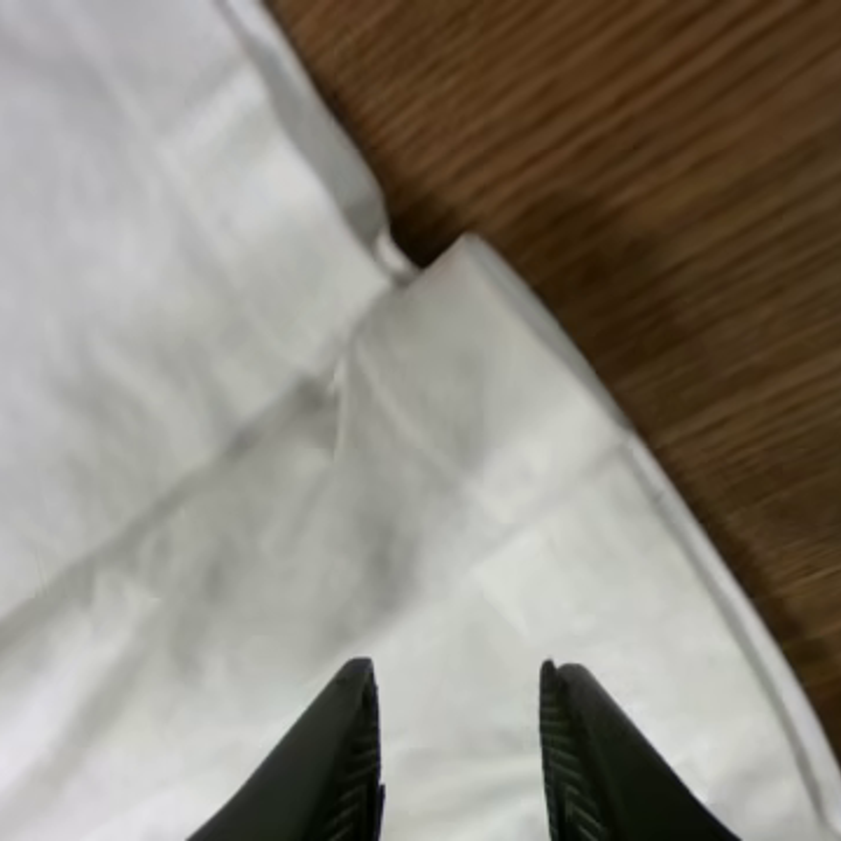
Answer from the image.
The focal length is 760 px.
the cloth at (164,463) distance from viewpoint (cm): 15.4
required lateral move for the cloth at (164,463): left
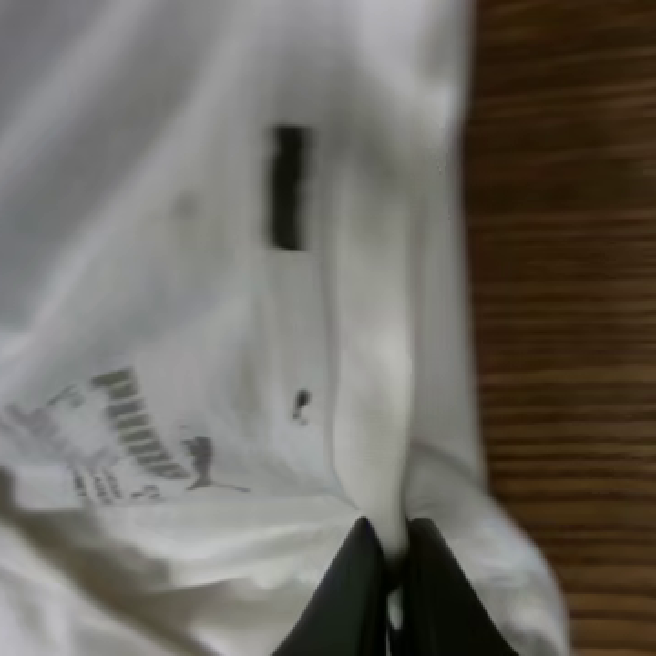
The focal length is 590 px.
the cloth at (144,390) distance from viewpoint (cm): 13.1
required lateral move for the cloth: left
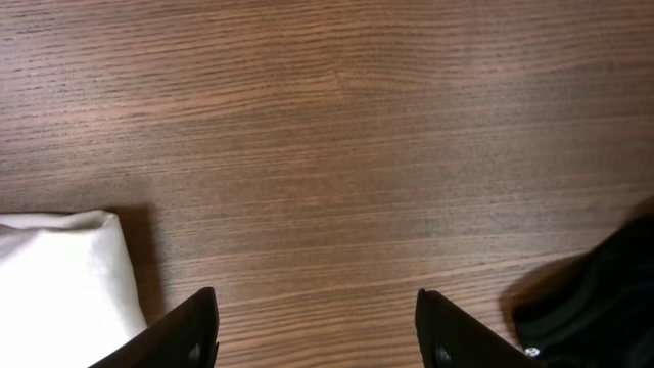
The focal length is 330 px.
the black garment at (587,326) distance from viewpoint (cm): 21.8
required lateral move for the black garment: right
